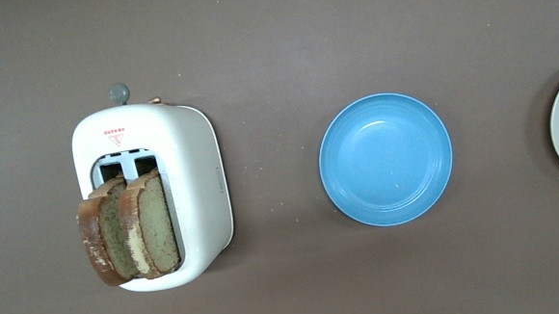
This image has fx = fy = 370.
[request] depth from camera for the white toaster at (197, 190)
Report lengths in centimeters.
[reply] 44.7 centimeters.
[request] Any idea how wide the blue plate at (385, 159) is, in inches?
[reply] 7.9 inches.
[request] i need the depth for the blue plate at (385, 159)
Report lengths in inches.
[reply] 22.6 inches.
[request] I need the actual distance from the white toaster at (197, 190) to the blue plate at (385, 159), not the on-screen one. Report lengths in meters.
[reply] 0.285 meters.
